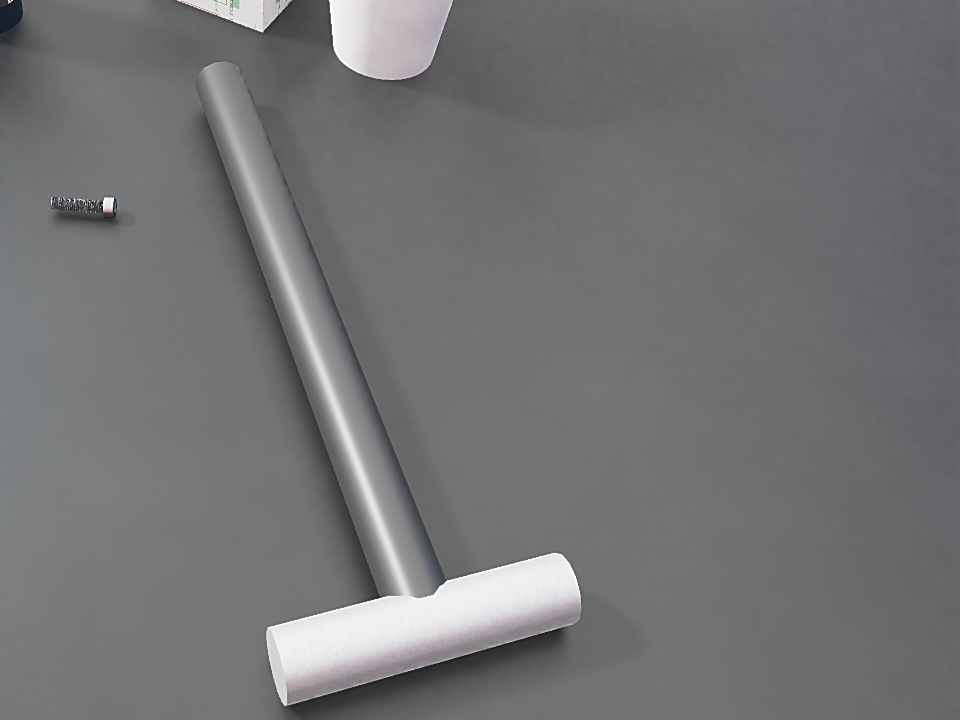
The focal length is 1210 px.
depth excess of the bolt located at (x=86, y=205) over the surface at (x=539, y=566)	0.105 metres
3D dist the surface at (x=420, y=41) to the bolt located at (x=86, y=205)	0.196 metres
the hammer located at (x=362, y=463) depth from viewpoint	0.461 metres
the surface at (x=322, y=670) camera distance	0.407 metres
